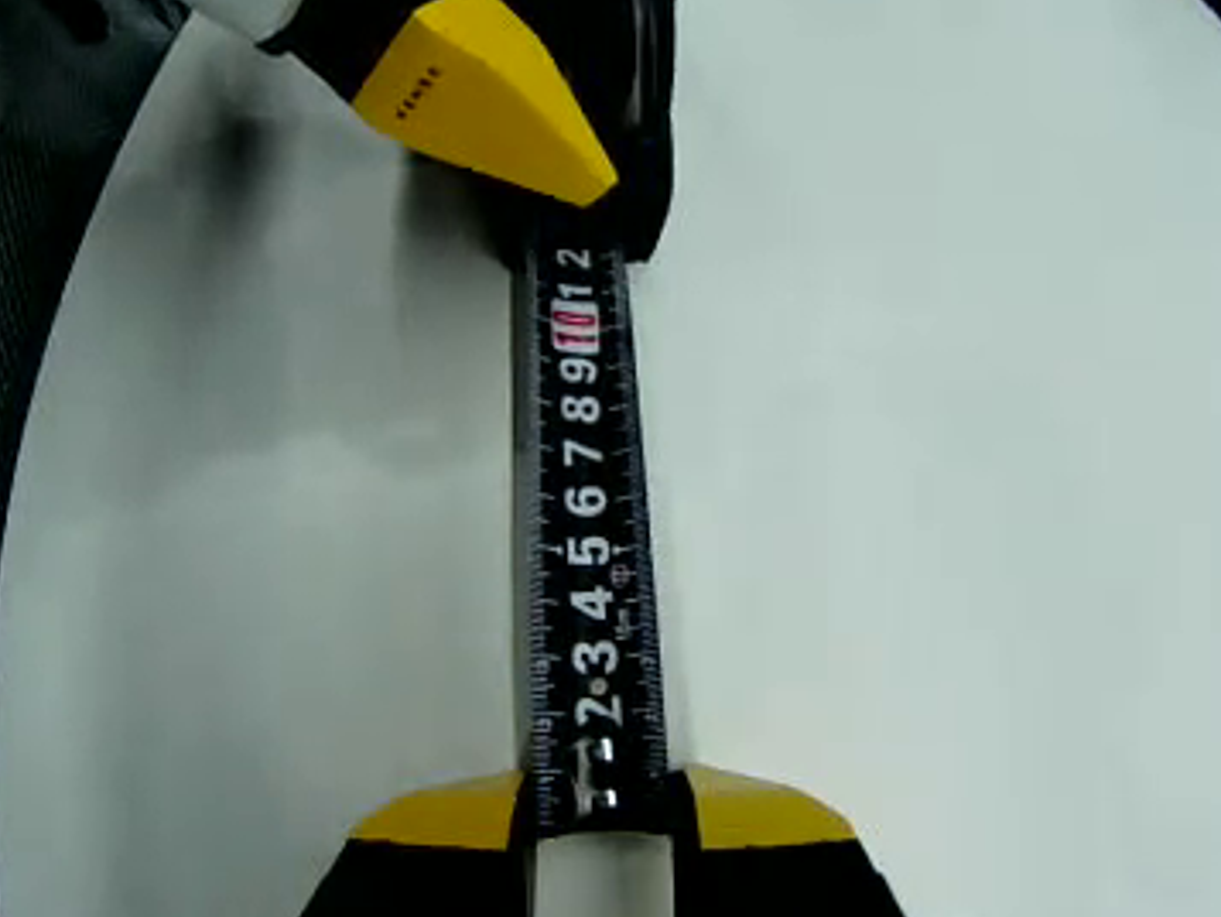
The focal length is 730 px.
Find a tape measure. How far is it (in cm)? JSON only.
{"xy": [596, 720], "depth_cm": 11.8}
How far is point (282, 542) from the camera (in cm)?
14.9
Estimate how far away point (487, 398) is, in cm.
16.2
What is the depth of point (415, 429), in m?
0.160
